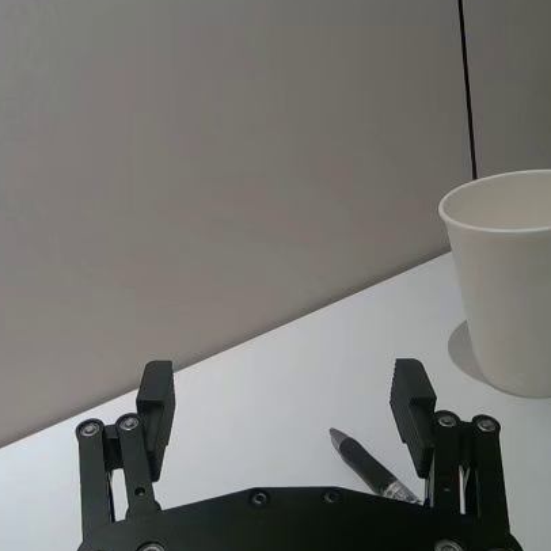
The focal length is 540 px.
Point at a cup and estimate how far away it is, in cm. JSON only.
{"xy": [532, 280], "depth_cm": 26.6}
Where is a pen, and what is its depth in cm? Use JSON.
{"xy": [373, 468], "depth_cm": 27.8}
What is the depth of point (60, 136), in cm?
34.1
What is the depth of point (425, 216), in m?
0.48
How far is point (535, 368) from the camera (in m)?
0.30
